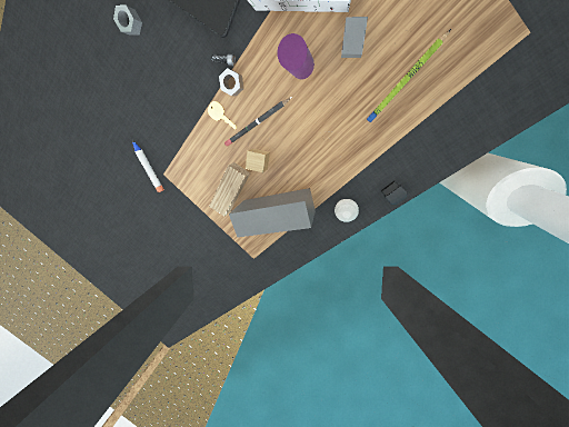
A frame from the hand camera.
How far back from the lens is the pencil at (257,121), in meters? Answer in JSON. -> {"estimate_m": 0.366}
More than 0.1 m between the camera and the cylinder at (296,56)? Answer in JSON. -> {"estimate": true}
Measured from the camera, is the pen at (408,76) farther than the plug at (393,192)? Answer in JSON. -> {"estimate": false}
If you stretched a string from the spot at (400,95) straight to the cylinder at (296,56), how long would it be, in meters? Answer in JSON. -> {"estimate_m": 0.163}
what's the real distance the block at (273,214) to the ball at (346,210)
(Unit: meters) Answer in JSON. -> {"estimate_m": 0.118}
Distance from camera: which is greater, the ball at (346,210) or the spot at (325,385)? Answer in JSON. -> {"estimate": "spot at (325,385)"}
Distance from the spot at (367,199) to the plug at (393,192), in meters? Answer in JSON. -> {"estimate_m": 0.044}
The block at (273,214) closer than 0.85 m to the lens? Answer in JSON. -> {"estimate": true}
